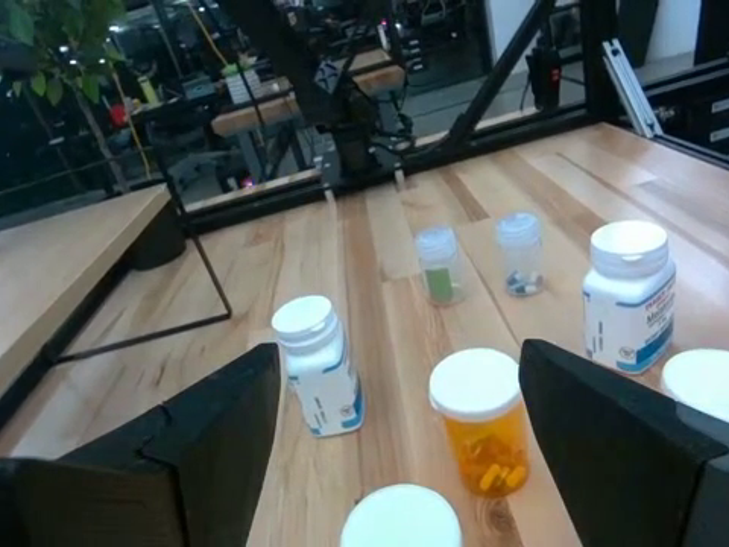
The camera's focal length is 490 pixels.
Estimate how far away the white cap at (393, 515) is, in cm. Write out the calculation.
True size ≈ 4.0 cm
Edge pixels: (350, 515), (456, 515)
Size in pixels = 456 − 350 = 106 px
Distance from the camera = focal length × true size ÷ size in pixels = 490 × 4.0 ÷ 106 = 18.5 cm
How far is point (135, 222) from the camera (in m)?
0.363
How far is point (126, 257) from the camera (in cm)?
70.0
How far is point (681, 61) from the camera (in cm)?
329.6
